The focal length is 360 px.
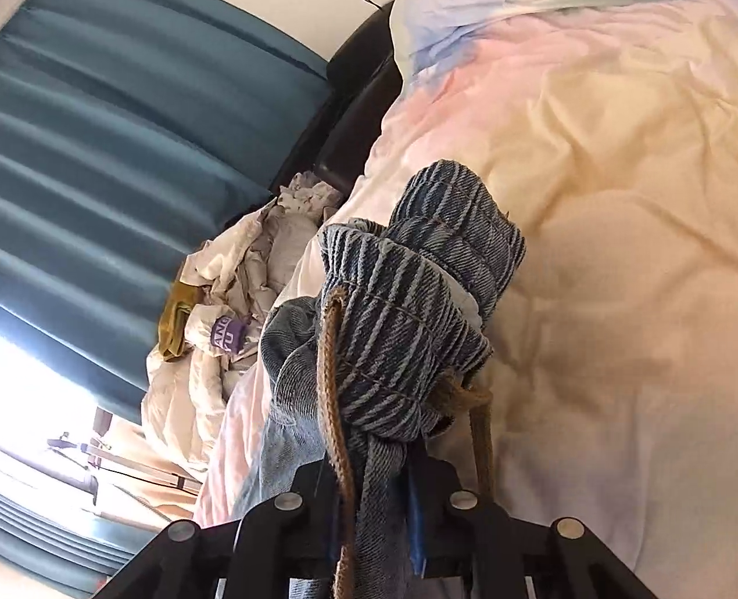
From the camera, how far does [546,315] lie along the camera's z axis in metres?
0.181

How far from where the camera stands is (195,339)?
33.16 inches

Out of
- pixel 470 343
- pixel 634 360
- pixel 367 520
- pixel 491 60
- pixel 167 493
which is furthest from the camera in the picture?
pixel 167 493

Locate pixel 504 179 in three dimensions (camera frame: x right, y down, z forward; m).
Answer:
(0.097, -0.089, 0.236)

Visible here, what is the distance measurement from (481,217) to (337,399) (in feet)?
0.259

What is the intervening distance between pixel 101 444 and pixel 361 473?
1575mm

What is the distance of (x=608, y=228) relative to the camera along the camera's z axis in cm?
16.8

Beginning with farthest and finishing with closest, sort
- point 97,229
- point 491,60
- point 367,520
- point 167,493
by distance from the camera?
point 167,493 > point 97,229 > point 491,60 > point 367,520

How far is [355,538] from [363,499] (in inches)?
0.45

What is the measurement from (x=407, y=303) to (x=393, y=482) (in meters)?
0.049

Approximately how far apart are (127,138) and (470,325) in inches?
58.73

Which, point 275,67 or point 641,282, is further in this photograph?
point 275,67

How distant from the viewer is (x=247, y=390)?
16.77 inches

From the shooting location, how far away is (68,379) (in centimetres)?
100.7

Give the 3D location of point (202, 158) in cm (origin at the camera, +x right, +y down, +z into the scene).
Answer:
(-61.9, -54.7, 116.3)

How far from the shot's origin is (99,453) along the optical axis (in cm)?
90.5

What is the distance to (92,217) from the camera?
1.028 meters

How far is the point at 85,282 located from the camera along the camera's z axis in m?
1.043

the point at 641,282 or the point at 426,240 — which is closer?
the point at 426,240

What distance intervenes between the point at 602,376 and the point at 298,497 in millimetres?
148

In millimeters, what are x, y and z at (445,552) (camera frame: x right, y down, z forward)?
(16, 51, 58)

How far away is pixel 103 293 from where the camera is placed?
1087 millimetres
